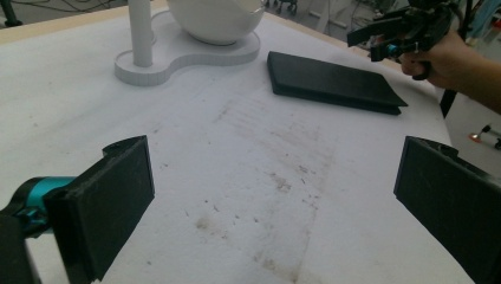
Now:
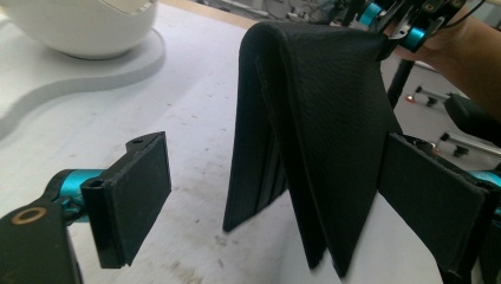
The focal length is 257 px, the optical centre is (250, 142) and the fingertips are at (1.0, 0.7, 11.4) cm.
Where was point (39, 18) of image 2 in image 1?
[192, 10]
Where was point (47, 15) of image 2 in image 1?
[198, 9]
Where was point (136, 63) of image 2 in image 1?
[241, 51]
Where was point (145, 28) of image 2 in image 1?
[252, 27]
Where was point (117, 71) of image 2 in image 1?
[229, 54]
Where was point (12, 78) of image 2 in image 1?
[166, 49]
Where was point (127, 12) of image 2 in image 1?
[249, 11]
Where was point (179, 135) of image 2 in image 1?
[271, 103]
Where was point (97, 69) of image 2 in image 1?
[216, 50]
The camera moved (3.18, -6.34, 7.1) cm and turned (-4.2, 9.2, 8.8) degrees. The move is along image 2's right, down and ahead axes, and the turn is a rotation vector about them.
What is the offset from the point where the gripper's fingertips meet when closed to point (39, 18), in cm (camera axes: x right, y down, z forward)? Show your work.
In image 1: (192, 10)
Lens distortion: small
Without the rotation = (192, 10) rotated by (4.2, -9.2, -8.8) degrees = (120, -9)
Parallax in x = 120 - 39 = 81 px
Pixels from centre = 120 - 250 = -130 px
Depth = (focal length · move right - pixels from centre · move ahead) / parallax = (257 · 3.18 - (-130) · 7.1) / 81 = (817.26 - (-923)) / 81 = 1740.26 / 81 = 21.5 cm
Right of the camera ≈ -17.8 cm
Down from the camera ≈ -10.4 cm
From the fingertips = (right, down, depth) - fingertips = (-17.8, -10.4, 21.5) - (1.0, 0.7, 11.4) = (-18.8, -11.1, 10.1) cm
Between the fingers? no
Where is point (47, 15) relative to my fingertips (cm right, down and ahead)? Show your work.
In image 1: (198, 9)
Lens distortion: small
Without the rotation = (198, 9) rotated by (4.2, -9.2, -8.8) degrees = (126, -10)
Parallax in x = 126 - 47 = 79 px
Pixels from centre = 126 - 250 = -124 px
Depth = (focal length · move right - pixels from centre · move ahead) / parallax = (257 · 3.18 - (-124) · 7.1) / 79 = (817.26 - (-880.4)) / 79 = 1697.66 / 79 = 21.5 cm
Right of the camera = (x - centre x) · depth / focal length = (47 - 250) · 21.5 / 257 = -17.0 cm
Down from the camera = (y - centre y) · depth / focal length = (15 - 142) · 21.5 / 257 = -10.6 cm
From the fingertips = (right, down, depth) - fingertips = (-17.0, -10.6, 21.5) - (1.0, 0.7, 11.4) = (-18.0, -11.3, 10.1) cm
Between the fingers? no
